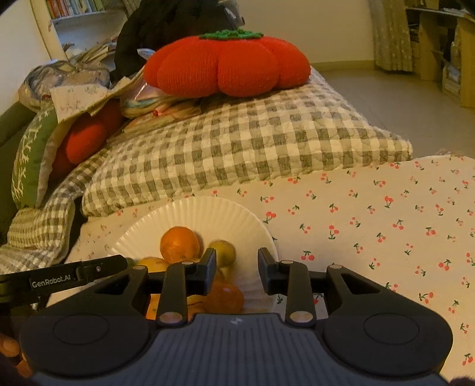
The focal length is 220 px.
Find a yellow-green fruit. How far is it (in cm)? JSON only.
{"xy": [225, 249], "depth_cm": 20.6}
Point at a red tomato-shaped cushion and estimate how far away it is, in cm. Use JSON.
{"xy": [238, 63], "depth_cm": 32.3}
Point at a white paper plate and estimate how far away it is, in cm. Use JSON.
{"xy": [213, 217], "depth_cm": 24.1}
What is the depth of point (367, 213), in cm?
22.4
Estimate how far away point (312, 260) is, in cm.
20.9
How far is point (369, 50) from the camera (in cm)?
144.2
